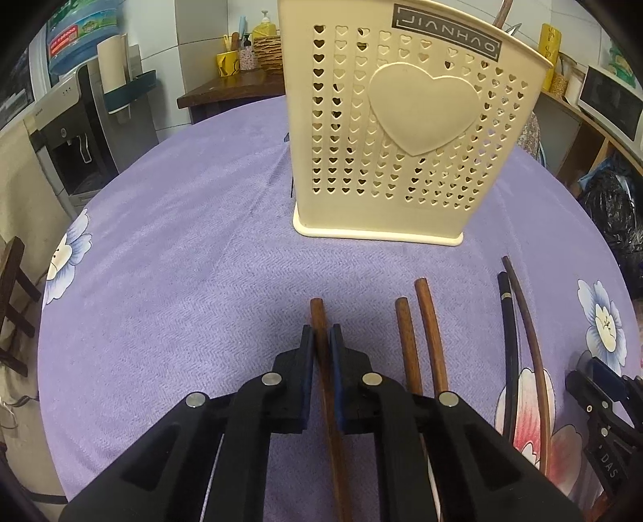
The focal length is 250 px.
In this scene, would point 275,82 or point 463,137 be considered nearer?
point 463,137

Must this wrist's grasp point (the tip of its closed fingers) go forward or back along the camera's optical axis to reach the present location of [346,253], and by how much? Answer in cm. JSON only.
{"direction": "forward", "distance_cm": 3.2}

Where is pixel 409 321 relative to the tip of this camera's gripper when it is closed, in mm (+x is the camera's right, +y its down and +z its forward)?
(49, -5, 0)

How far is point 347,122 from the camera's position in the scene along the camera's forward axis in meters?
0.103

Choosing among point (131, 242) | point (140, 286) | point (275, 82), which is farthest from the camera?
point (275, 82)

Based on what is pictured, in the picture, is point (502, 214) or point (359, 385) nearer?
point (359, 385)

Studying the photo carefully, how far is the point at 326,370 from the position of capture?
11.2 cm

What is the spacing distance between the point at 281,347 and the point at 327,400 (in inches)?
1.45

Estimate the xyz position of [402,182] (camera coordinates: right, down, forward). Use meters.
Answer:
(0.046, -0.050, 0.132)

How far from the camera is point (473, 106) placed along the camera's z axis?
8.3 cm

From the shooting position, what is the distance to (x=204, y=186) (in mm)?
202

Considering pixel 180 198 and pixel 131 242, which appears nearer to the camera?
pixel 131 242

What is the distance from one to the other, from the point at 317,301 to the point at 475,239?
14.3 centimetres

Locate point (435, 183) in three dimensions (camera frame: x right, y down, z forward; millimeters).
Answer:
(68, -51, 130)

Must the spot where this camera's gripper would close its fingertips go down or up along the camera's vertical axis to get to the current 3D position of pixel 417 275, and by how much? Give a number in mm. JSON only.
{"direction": "up", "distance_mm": 31}

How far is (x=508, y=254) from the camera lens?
0.170m

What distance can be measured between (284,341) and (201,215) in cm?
12.5

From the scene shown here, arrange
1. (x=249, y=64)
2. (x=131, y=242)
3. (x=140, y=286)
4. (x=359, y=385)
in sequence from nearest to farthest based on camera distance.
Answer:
(x=359, y=385), (x=140, y=286), (x=131, y=242), (x=249, y=64)

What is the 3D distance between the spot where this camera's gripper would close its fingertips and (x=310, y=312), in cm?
1.4

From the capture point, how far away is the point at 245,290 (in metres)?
0.143

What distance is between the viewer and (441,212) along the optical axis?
0.148 m

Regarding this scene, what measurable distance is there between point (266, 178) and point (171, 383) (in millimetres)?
180

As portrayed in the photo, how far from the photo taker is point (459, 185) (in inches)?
5.06

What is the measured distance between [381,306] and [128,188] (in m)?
0.286

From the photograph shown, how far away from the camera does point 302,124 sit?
106 millimetres

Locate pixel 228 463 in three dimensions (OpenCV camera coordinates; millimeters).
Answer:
(-21, 43, 39)

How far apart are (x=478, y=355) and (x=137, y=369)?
20.6 cm
